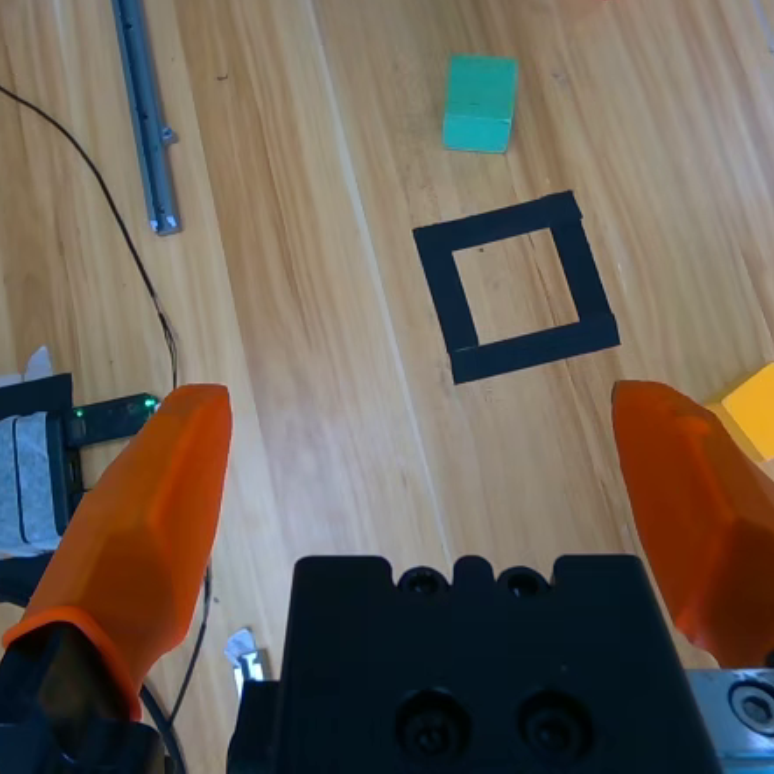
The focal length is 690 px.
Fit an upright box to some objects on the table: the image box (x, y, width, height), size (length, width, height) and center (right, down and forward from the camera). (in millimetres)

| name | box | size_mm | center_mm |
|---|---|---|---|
| green cube | [443, 56, 75, 98] | [45, 40, 40] | [57, -169, 415] |

